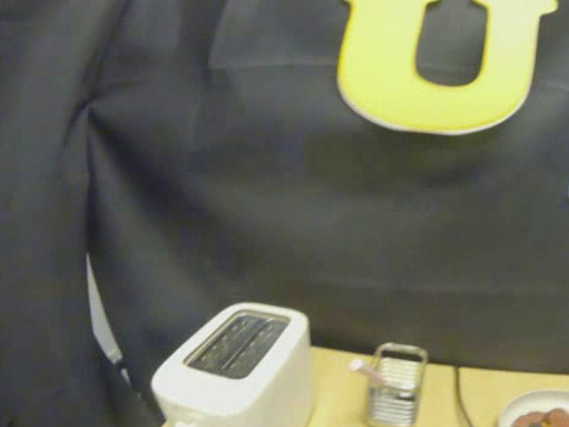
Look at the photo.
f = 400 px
please estimate depth for pixel 533,91
Answer: 47.4 cm.
what is distance of pixel 209,197 to the camera
Answer: 73.8 cm.
how far between pixel 533,91 and pixel 209,197
Answer: 59.2 cm.
Estimate how far pixel 191,268 lies from pixel 179,35 in the physical scene.
Answer: 53.2 cm.
